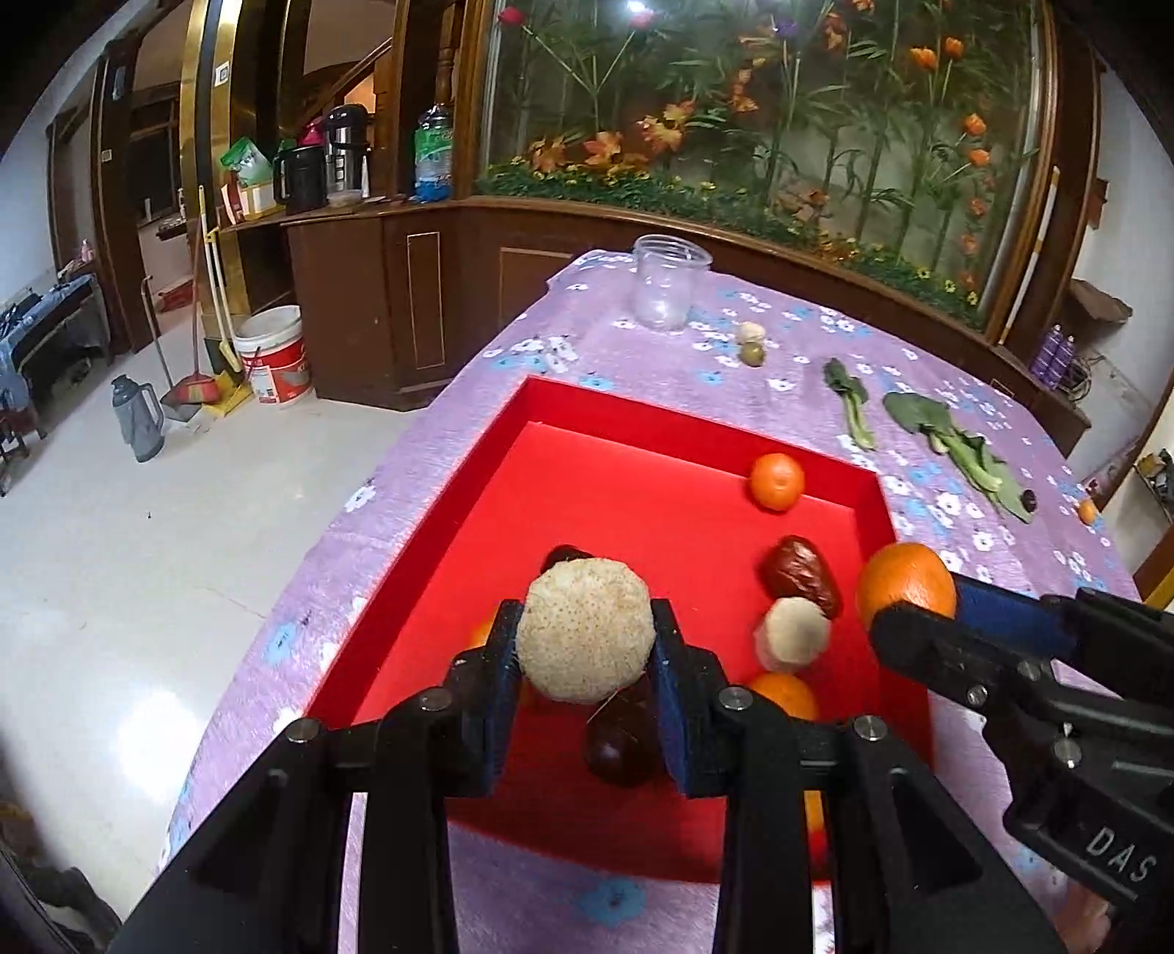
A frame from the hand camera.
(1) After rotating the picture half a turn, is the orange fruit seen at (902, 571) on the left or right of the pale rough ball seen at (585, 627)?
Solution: left
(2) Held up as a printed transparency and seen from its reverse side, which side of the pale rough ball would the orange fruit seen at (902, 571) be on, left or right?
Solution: left
